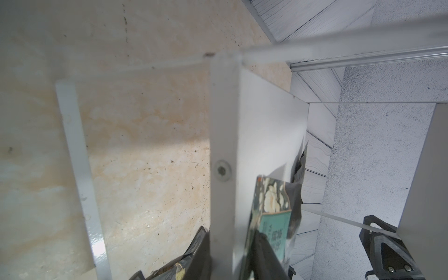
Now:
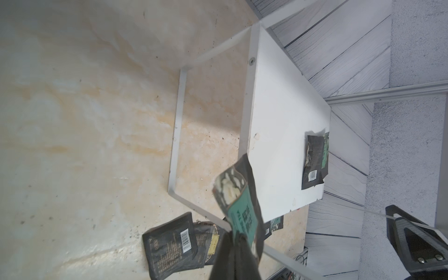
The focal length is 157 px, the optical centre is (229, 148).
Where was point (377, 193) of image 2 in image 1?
[338, 163]
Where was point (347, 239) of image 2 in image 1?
[310, 205]
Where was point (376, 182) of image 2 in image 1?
[338, 153]
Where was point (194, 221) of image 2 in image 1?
[147, 274]
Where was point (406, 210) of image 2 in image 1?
[361, 177]
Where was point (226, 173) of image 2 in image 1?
moved
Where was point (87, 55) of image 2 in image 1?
out of view
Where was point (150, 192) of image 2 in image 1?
out of view
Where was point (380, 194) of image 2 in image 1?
[341, 165]
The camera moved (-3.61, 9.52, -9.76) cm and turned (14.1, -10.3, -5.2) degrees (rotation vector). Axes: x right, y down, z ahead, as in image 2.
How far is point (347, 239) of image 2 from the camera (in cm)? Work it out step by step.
Match in image 1: (310, 205)
Lens distortion: small, but non-square pixels can throw off triangulation
Estimated depth ≈ 69.2 cm
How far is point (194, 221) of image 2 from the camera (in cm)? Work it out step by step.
Match in image 1: (147, 274)
Lens distortion: small, but non-square pixels can throw off triangulation
Estimated depth ≈ 31.2 cm
